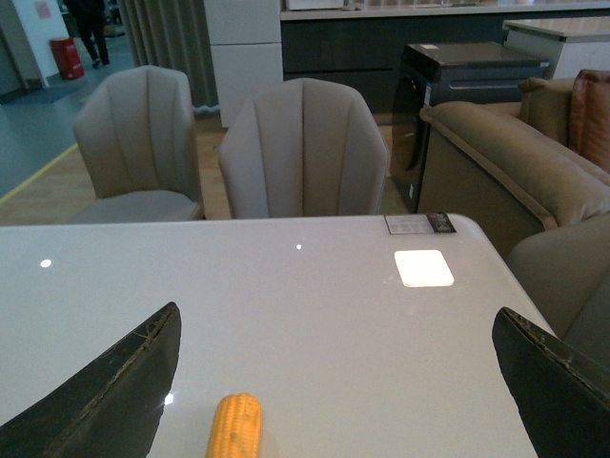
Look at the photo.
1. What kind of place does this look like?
It looks like an indoor space furnished like a home, with a dining table, chairs, a sofa and cabinets.
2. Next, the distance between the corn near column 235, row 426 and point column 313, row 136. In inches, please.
Approximately 31.4 inches.
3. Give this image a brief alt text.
Corn-shaped object on a pale table
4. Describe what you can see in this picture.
A pale table fills the foreground, with an orange-yellow object shaped like a corn cob near the front edge and a small white square near the far right. Two grey padded chairs stand behind the table, and a brown sofa is on the right. Dark gripper fingers show at the lower left and right, and cabinets and a curtain are in the background.
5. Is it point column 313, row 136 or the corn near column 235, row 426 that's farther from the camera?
Point column 313, row 136.
